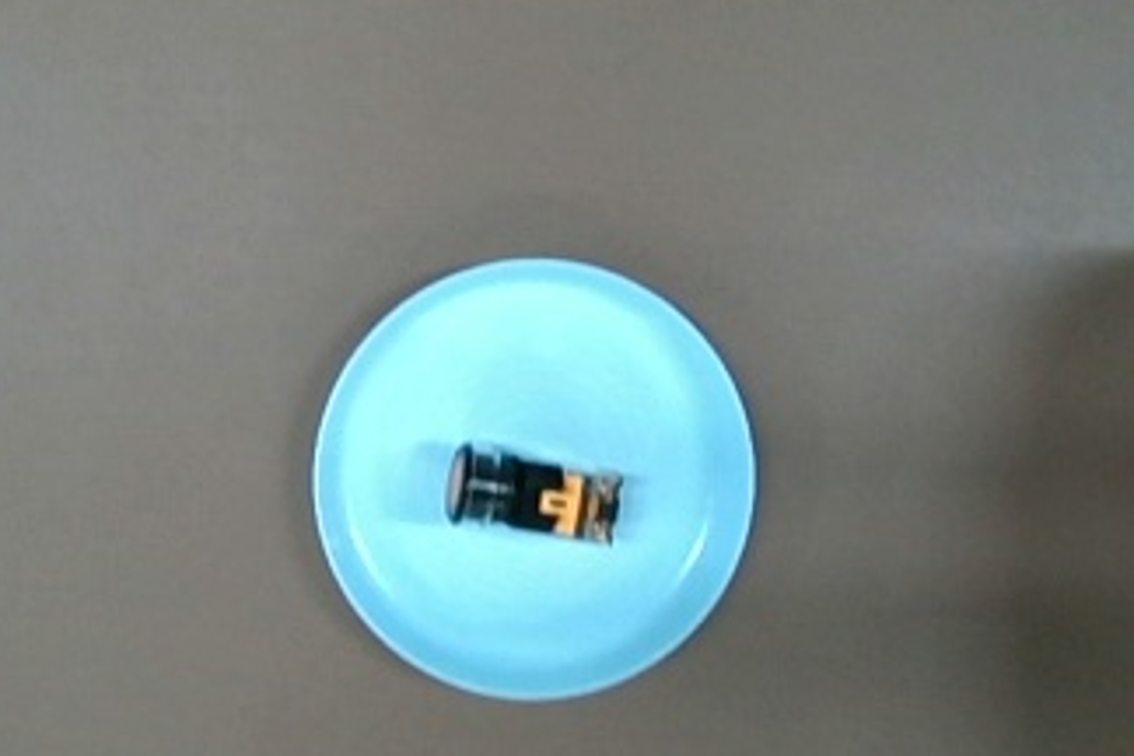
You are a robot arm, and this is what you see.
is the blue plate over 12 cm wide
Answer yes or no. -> Yes
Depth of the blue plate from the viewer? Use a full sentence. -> From the lens, the blue plate is about 58 cm away.
